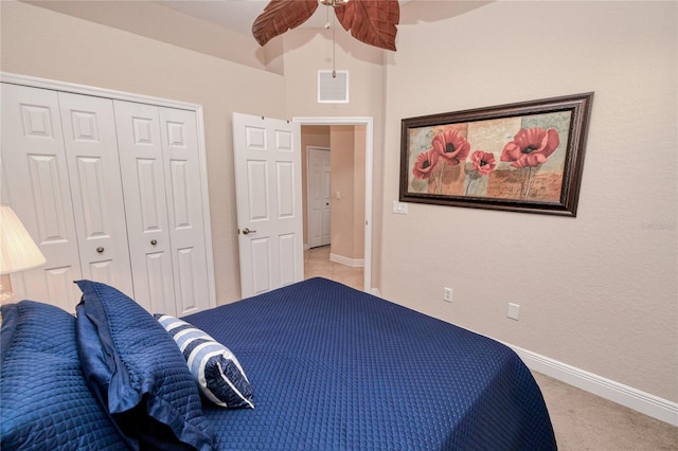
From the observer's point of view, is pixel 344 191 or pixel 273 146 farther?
pixel 344 191

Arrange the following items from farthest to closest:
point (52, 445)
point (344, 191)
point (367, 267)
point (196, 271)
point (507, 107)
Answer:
point (344, 191), point (367, 267), point (196, 271), point (507, 107), point (52, 445)

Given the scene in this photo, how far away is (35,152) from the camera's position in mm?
1988

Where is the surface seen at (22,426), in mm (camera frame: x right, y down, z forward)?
(-600, 381, 573)

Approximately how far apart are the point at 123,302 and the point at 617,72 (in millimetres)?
2769

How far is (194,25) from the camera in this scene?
2.88 meters

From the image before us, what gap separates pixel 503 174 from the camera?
7.44 ft

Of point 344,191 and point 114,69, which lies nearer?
point 114,69

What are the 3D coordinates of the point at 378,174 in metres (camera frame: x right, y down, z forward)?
(0.43, -0.56, 3.27)

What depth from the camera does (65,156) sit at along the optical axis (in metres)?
2.10

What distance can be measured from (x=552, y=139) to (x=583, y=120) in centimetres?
18

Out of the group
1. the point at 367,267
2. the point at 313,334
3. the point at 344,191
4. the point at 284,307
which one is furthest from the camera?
the point at 344,191

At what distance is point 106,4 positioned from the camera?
241 centimetres

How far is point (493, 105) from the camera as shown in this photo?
89.7 inches

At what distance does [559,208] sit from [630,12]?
1145 millimetres

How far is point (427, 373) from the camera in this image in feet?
3.90

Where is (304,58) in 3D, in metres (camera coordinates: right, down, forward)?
(-0.35, -1.71, 3.09)

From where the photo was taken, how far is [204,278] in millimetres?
2877

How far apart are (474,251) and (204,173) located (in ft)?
8.07

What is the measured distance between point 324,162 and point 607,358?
16.5 feet

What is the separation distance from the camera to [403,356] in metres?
1.30

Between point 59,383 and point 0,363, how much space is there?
0.14 metres

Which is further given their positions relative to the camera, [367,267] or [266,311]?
[367,267]
